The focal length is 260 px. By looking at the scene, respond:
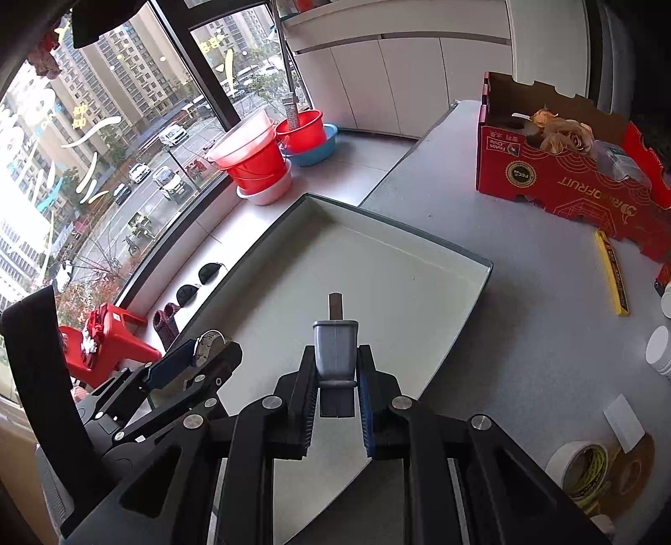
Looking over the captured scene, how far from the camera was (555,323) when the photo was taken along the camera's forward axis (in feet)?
0.514

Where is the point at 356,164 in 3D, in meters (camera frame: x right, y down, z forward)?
(0.091, -0.620, 1.213)

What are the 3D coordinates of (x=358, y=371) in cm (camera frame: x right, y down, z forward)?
(0.7, 3.0, 8.8)

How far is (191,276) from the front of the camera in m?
1.177

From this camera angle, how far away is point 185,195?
3.943ft

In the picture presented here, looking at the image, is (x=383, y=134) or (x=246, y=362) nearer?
(x=246, y=362)

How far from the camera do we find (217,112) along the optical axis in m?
1.038

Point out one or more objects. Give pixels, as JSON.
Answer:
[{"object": "yellow strip", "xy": [611, 271]}]

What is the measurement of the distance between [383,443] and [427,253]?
178 millimetres

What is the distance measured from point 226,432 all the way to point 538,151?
289 mm

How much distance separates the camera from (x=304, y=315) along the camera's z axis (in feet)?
0.745

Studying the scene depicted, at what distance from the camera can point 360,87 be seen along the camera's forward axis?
39.79 inches

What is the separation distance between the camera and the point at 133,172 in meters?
0.922

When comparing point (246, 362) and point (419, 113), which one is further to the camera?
point (419, 113)

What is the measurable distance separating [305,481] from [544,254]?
0.286 metres

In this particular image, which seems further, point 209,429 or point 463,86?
point 463,86

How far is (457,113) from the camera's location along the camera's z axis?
344 mm

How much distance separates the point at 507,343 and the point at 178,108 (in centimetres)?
154.5
